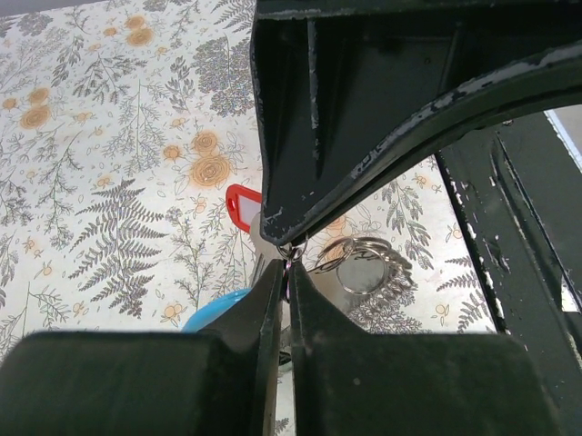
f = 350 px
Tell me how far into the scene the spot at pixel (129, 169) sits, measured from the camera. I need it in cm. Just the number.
39.3
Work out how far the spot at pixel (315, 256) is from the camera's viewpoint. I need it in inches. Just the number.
12.7
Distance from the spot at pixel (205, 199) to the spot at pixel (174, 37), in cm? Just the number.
28.5
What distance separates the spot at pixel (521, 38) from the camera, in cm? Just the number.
7.5
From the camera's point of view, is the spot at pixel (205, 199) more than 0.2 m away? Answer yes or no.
yes
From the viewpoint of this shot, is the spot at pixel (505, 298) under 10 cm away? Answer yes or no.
no
